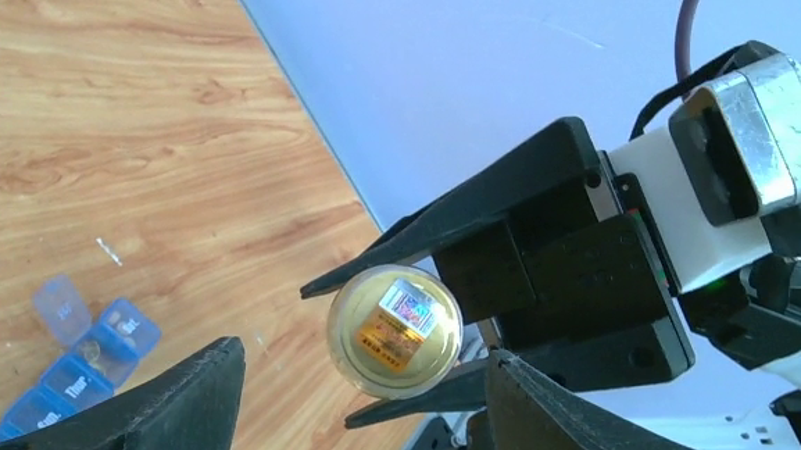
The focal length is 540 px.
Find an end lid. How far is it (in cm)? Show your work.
Pixel: (57, 309)
Opposite edges: (45, 283), (80, 336)
Apparent size = √((80 - 45)² + (336 - 283)²) = 64 px
True size ≈ 4.0 cm
Depth = focal length × true size / apparent size = 540 × 4.0 / 64 = 33.8 cm
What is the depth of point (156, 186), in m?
0.468
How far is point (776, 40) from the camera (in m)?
0.545
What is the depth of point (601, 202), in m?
0.204
